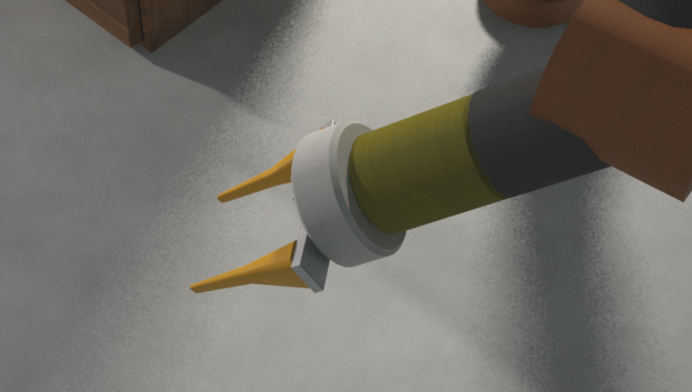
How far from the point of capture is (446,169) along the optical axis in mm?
544

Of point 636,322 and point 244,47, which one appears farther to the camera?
point 244,47

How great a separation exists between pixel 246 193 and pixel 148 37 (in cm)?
30.9

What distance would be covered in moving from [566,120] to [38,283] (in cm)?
43.1

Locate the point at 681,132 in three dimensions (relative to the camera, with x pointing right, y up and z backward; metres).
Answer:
(0.133, 0.025, -0.488)

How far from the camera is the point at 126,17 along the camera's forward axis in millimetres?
900

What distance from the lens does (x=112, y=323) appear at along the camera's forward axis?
2.616 feet

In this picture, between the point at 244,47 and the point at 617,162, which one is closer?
the point at 617,162

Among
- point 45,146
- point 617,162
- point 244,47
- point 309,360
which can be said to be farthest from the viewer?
point 244,47

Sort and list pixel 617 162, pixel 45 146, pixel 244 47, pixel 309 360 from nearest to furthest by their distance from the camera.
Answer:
pixel 617 162 < pixel 309 360 < pixel 45 146 < pixel 244 47

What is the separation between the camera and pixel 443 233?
2.793 feet

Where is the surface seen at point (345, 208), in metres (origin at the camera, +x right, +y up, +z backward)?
(0.000, -0.006, -0.562)

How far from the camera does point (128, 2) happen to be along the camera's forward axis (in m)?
0.891

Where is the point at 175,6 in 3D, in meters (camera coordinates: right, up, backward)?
(-0.128, 0.142, -0.925)

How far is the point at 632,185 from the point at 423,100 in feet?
0.541

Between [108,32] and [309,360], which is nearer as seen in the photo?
[309,360]

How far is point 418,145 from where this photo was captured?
551 mm

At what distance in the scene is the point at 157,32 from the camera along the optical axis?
0.925 metres

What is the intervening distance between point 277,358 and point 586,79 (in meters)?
0.356

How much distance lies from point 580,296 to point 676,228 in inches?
3.71

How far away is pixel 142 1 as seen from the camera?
2.928 feet

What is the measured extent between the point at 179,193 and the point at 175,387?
0.150 metres

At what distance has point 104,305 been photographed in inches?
31.71
